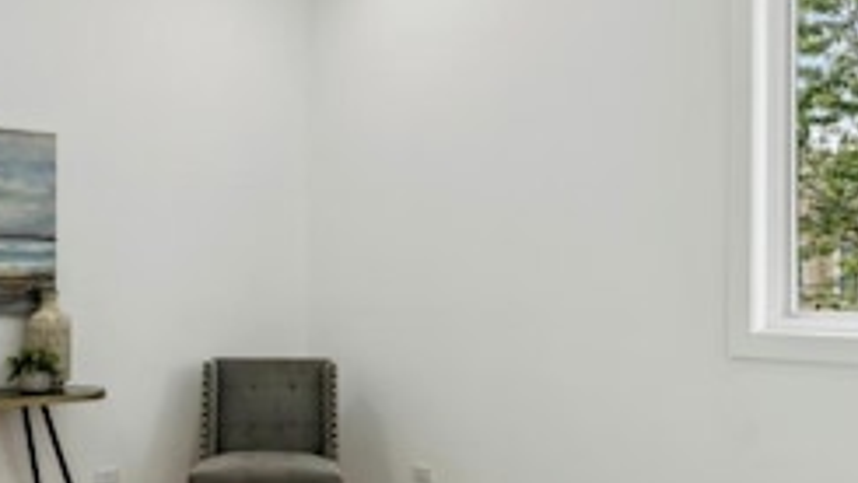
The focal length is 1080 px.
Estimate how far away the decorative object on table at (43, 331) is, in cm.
439.8
